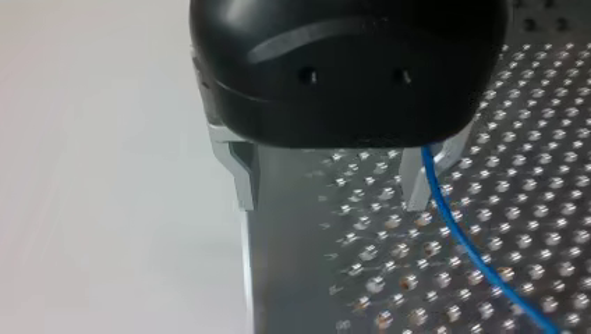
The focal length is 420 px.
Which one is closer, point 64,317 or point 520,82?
point 64,317

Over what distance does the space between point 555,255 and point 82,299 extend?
0.933 ft

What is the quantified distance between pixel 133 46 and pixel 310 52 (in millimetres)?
307

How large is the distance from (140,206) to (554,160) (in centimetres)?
28.7

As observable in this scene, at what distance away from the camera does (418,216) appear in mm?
273

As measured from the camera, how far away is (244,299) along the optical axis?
0.242m

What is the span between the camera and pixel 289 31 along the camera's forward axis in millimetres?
78

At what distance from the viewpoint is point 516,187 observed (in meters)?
0.289

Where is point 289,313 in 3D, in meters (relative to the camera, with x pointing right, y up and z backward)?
(-0.006, -0.075, -0.239)

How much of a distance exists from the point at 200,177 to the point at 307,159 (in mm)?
73

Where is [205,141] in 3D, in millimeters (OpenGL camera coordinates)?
(-67, 28, -300)

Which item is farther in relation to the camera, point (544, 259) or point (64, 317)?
point (544, 259)

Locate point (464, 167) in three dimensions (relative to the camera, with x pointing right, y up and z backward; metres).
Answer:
(0.114, 0.009, -0.294)

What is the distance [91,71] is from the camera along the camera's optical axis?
326mm

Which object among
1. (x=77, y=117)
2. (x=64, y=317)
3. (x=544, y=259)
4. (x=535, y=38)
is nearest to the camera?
(x=64, y=317)

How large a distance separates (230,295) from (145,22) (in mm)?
244

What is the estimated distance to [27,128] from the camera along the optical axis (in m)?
0.298

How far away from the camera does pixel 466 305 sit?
0.811 feet

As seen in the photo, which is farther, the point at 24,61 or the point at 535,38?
the point at 535,38

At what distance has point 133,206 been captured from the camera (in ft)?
0.895

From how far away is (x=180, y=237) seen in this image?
261 mm

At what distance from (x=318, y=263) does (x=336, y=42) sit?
0.192 metres

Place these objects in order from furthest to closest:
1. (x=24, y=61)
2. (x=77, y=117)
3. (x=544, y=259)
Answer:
1. (x=24, y=61)
2. (x=77, y=117)
3. (x=544, y=259)
